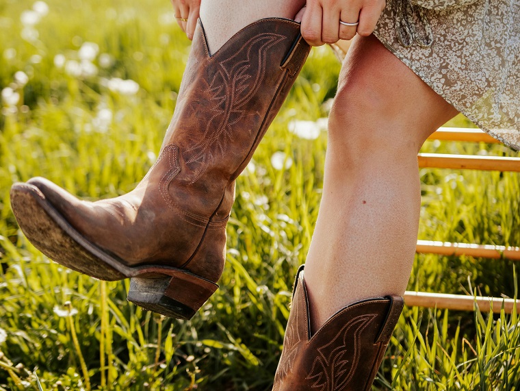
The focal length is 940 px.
Prompt: If you measured straight from the boot sole near (105, 266) to the brown leather cowboy boot near (177, 180) with a ruler, what would you get in meters? Answer in JSON.
Response: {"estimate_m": 0.153}

Prompt: What's the camera's distance to the brown leather cowboy boot near (177, 180) in meters? Answer in JSON.
Response: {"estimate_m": 1.194}

Prompt: What's the depth of the boot sole near (105, 266) in this frame in meters? Answer in JSON.
Response: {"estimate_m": 1.112}

